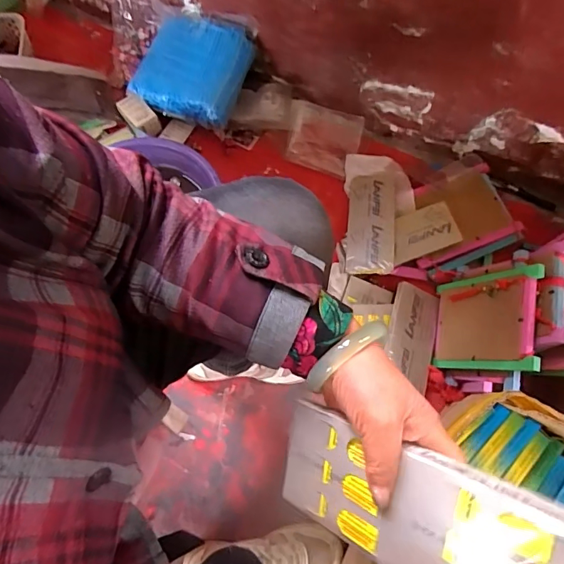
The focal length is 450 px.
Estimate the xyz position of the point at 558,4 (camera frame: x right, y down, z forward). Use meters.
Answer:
(0.365, -0.366, 0.591)

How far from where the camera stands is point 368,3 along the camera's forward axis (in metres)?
0.728

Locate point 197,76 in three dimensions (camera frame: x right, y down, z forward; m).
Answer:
(-0.168, -0.407, 0.885)

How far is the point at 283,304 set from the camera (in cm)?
32.7

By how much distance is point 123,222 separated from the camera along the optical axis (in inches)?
12.32

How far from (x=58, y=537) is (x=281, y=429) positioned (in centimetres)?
55.6

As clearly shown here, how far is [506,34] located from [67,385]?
2.412 feet

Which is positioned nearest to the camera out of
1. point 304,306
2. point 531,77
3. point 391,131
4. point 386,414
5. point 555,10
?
point 386,414

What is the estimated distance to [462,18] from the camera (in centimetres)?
66.6

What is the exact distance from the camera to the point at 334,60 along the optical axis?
0.868 m

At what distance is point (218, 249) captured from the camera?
339mm

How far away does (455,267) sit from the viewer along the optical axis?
83.3 centimetres

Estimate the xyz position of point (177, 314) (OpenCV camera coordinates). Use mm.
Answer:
(-81, 25, 345)

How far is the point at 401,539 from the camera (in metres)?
0.299

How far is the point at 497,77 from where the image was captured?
2.399ft

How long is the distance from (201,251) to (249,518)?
0.568 metres

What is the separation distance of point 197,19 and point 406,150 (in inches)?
20.23

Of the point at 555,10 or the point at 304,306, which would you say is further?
the point at 555,10

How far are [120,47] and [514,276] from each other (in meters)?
0.964

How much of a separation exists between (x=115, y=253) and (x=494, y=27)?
64.9 centimetres

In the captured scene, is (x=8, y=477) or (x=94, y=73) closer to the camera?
(x=8, y=477)

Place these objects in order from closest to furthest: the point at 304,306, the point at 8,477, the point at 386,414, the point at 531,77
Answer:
the point at 8,477, the point at 386,414, the point at 304,306, the point at 531,77

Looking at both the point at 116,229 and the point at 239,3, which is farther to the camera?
the point at 239,3
